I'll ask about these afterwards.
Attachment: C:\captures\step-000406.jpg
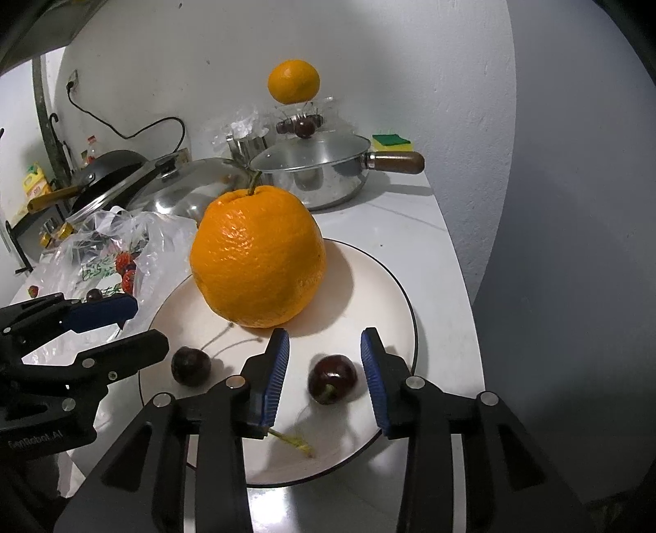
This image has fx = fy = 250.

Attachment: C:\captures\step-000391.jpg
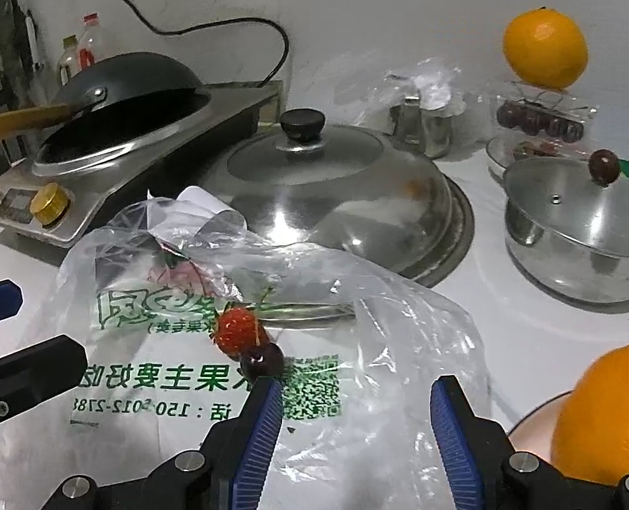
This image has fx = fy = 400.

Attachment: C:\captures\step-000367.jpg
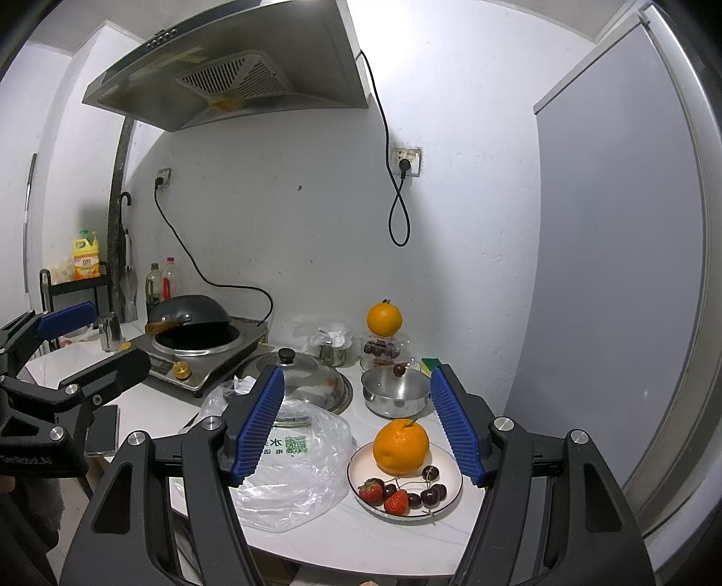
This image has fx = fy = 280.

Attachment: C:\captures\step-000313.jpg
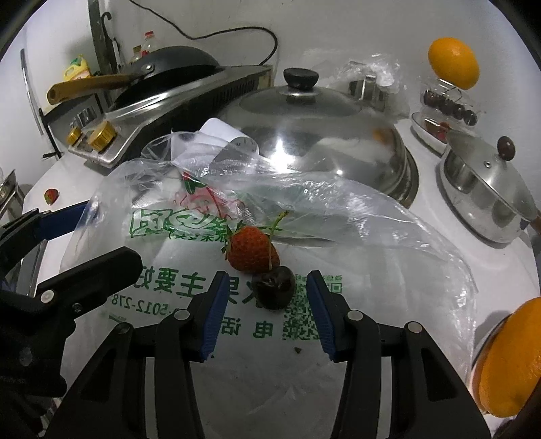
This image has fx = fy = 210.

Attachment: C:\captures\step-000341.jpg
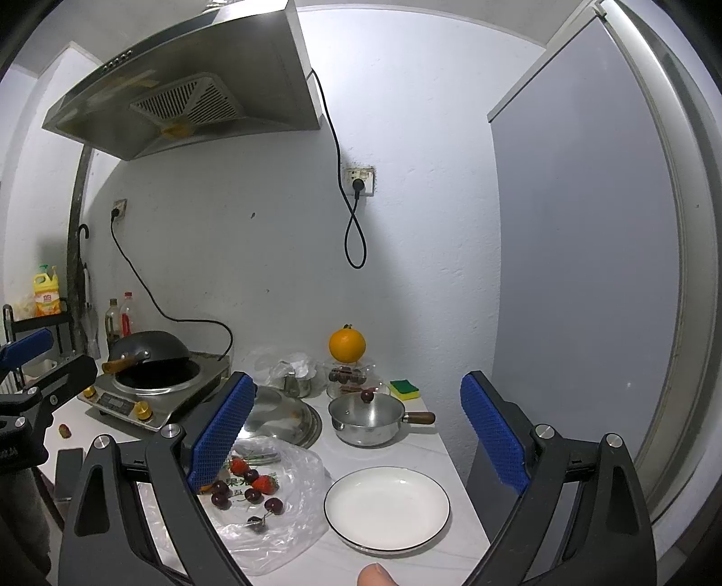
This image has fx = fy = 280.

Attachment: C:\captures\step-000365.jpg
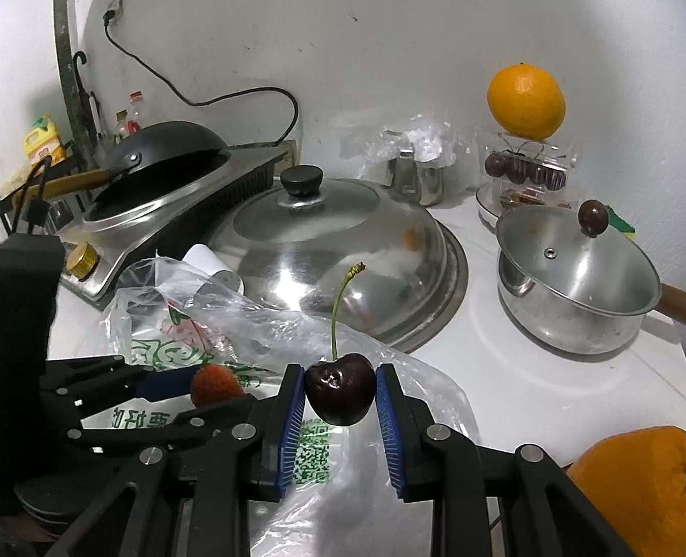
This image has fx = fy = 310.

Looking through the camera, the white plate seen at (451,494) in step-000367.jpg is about 326 millimetres away.
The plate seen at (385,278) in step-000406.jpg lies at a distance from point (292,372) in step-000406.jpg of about 86 millimetres.
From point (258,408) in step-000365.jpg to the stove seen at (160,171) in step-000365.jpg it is 470 millimetres.
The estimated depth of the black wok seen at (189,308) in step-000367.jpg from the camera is 709 millimetres.
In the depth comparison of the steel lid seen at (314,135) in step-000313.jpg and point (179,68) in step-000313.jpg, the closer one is the steel lid seen at (314,135) in step-000313.jpg.
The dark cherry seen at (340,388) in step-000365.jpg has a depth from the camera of 107 millimetres.
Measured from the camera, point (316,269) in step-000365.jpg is 249 millimetres away.
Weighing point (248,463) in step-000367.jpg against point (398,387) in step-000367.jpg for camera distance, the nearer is point (248,463) in step-000367.jpg.
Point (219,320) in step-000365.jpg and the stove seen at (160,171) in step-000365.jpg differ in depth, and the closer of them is point (219,320) in step-000365.jpg.
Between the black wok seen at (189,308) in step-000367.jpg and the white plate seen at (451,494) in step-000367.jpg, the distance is 785 millimetres.
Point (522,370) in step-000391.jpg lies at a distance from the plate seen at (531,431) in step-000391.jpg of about 71 millimetres.
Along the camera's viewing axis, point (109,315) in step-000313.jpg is 127 millimetres out.
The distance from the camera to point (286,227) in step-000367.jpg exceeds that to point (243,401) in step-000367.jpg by 780 millimetres.
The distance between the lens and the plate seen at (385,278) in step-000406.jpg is 165 millimetres.
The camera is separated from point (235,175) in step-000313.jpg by 146 millimetres.
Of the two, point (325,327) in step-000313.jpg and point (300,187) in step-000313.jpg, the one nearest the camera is point (325,327) in step-000313.jpg.
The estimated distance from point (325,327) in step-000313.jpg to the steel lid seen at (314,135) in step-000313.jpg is 161 millimetres.
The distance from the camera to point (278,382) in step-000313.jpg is 99 millimetres.
